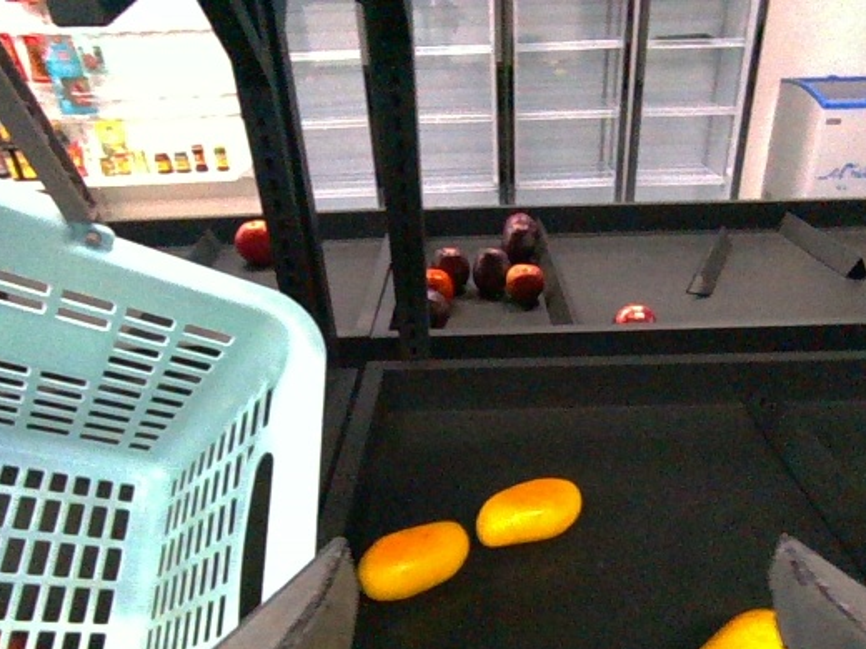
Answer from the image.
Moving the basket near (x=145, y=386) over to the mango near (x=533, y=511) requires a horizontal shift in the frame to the right.
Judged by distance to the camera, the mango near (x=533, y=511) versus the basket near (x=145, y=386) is farther.
